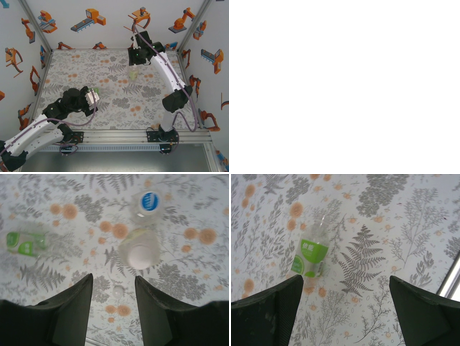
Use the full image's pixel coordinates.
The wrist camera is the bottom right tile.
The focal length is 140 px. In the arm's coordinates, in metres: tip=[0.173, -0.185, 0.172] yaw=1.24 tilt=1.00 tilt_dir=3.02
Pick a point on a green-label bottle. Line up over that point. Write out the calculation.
Green-label bottle: pixel (310, 254)
Spot straight below the gripper: (369, 275)
Offset right in the picture: about -0.111 m
Offset up in the picture: about 0.043 m
Picture right, in the arm's axes = (cos(yaw), sin(yaw)) = (cos(1.24), sin(1.24)) = (0.325, 0.946)
Picture up, in the arm's axes = (-sin(yaw), cos(yaw)) = (-0.946, 0.325)
Move = offset right * picture right + offset up * picture up = -0.111 * (0.325, 0.946) + 0.043 * (-0.946, 0.325) = (-0.077, -0.091) m
Goal = tip + move = (0.173, -0.185) + (-0.077, -0.091) = (0.096, -0.276) m
Distance to move = sqrt((-0.077)^2 + (-0.091)^2) = 0.119 m
Lined up already (within 0.02 m)? 0.119 >= 0.02, so no
